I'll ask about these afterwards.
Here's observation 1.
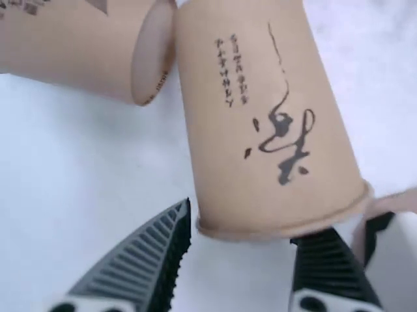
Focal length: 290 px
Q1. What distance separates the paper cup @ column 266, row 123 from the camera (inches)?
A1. 4 inches

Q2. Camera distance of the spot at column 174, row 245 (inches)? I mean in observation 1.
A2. 4 inches

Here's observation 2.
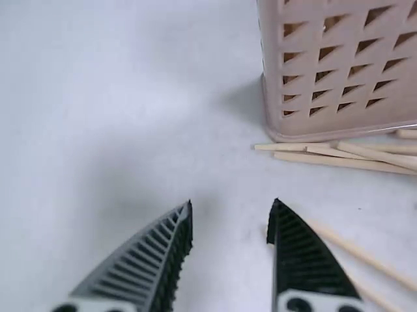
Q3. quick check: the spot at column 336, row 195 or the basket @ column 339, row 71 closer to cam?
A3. The basket @ column 339, row 71

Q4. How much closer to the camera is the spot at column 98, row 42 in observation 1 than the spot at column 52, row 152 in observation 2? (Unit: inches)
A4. 5 inches

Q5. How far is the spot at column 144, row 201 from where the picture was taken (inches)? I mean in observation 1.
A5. 8 inches

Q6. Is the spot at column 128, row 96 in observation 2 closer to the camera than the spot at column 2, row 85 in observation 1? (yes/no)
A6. No

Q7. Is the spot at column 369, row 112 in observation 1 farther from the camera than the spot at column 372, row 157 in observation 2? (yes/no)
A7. No

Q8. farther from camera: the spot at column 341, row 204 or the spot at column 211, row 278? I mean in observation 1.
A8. The spot at column 211, row 278

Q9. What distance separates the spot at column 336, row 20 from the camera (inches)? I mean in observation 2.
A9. 5 inches

